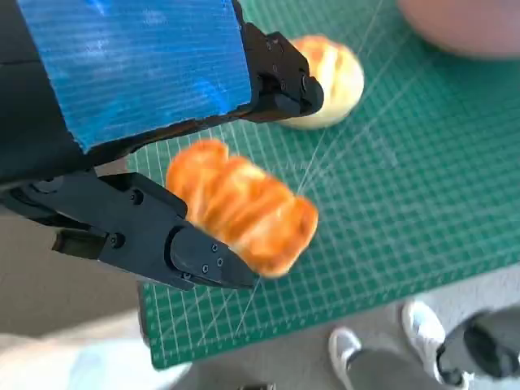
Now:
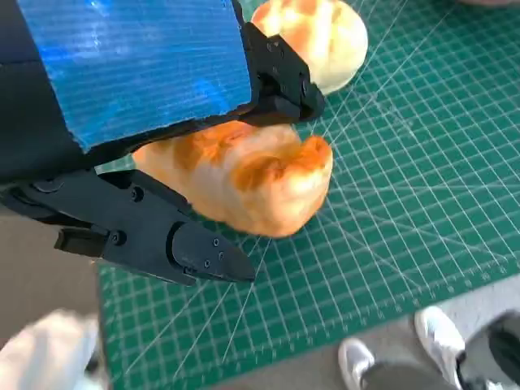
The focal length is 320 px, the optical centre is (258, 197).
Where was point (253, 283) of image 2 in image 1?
[260, 277]
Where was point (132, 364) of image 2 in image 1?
[165, 333]
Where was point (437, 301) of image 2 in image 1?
[403, 297]
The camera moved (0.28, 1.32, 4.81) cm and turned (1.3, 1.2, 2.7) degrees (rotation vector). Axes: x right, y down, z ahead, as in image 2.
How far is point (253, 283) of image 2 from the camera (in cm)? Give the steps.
Match in image 1: (260, 277)
Lens distortion: small
Without the rotation = (260, 277) rotated by (-1.3, -1.2, -2.7) degrees = (257, 285)
Parallax in x = 257 - 253 = 4 px, too small to triangulate
Depth ≈ 17.6 cm
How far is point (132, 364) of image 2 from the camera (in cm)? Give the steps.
Match in image 1: (165, 333)
Lens distortion: small
Without the rotation = (165, 333) rotated by (-1.3, -1.2, -2.7) degrees = (164, 347)
Parallax in x = 164 - 132 = 32 px
Pixels from centre = 164 - 258 = -94 px
Depth = (focal length · move right - pixels from centre · move ahead) / parallax = (320 · 0.28 - (-94) · 4.81) / 32 = (89.6 - (-452.14)) / 32 = 541.74 / 32 = 16.9 cm
